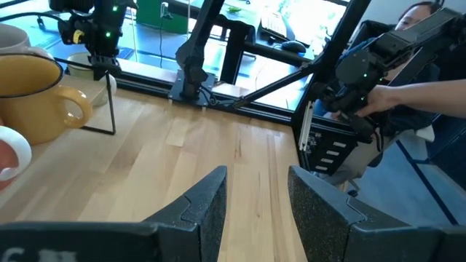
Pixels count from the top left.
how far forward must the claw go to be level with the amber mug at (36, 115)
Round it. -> The amber mug at (36, 115) is 22 centimeters ahead.
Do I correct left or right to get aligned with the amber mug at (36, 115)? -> I'm going with left.
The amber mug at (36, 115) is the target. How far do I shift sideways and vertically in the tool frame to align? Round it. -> Go 29 centimeters to the left and 3 centimeters down.
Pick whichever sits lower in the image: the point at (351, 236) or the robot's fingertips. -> In the image, the point at (351, 236) appears lower than the robot's fingertips.
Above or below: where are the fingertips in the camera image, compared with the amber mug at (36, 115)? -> The fingertips appear below the amber mug at (36, 115) in the camera image.
